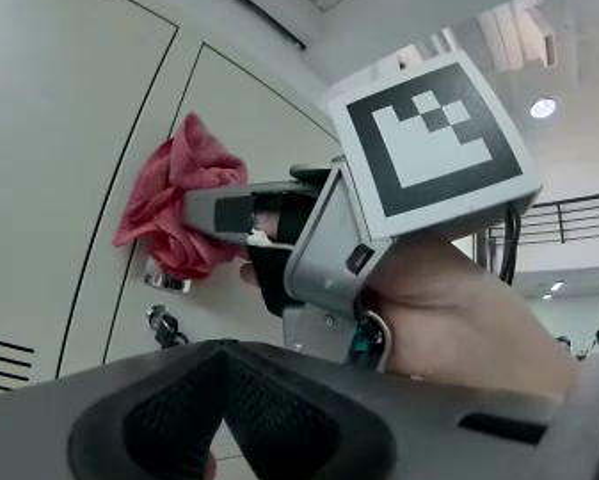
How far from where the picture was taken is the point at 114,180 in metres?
0.165

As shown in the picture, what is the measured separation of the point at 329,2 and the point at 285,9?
284 millimetres

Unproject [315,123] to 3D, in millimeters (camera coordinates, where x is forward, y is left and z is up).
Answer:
(362, -28, 161)

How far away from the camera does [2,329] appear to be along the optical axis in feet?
0.336

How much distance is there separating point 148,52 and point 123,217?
0.531ft

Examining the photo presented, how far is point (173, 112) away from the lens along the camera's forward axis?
0.203 meters

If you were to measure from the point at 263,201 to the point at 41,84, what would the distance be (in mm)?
191

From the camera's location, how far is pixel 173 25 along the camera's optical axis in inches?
7.89

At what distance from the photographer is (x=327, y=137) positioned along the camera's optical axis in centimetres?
38.2

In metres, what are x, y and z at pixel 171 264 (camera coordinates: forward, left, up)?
(0.178, 0.091, -0.019)

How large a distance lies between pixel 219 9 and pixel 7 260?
3.676 feet

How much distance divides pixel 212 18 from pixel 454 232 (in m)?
1.082

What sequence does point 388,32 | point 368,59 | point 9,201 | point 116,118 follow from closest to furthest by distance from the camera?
1. point 9,201
2. point 116,118
3. point 388,32
4. point 368,59

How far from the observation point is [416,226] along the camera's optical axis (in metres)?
0.092

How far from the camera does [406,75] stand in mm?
100

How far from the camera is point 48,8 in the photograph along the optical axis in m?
0.108

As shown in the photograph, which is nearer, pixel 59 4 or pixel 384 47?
pixel 59 4

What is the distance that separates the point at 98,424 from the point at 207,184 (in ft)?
0.527

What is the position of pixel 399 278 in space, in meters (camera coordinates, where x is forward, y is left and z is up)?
(0.117, -0.042, -0.016)

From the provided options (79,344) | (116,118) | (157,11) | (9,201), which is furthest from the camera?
(157,11)

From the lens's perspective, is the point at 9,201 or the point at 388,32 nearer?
the point at 9,201

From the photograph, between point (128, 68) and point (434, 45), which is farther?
point (434, 45)

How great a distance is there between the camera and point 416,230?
93 millimetres
